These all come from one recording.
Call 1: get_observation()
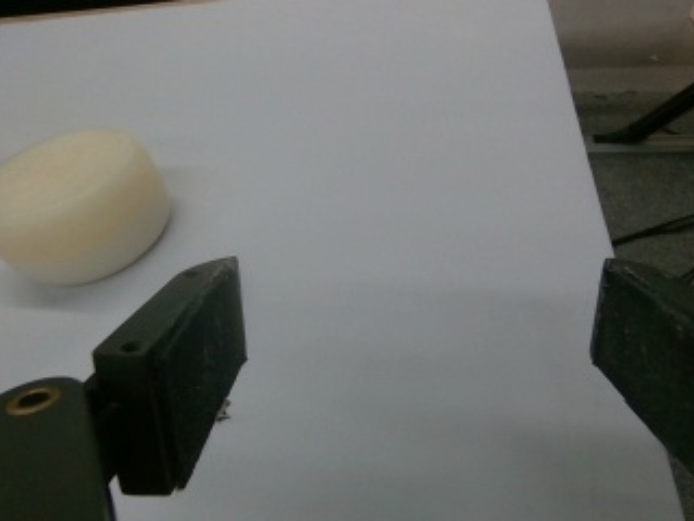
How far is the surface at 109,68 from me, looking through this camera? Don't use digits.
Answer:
three hundred sixty-one millimetres
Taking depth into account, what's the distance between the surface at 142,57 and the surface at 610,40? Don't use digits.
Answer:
one thousand three hundred ninety-six millimetres
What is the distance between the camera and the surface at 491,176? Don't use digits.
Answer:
one hundred eighty millimetres
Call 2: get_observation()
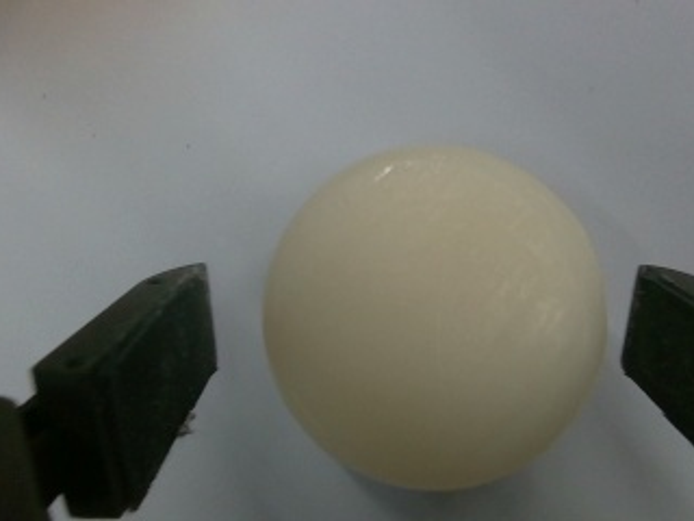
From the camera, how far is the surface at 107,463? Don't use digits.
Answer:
sixty-two millimetres
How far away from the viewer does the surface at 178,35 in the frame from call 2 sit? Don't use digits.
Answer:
one hundred thirty millimetres
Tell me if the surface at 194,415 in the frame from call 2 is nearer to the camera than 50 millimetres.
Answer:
no
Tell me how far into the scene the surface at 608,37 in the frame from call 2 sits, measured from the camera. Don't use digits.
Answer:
one hundred fifteen millimetres
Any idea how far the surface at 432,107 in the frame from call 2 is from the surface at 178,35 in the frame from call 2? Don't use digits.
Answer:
seventy-one millimetres
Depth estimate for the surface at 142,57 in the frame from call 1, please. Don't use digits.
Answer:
three hundred sixty-six millimetres
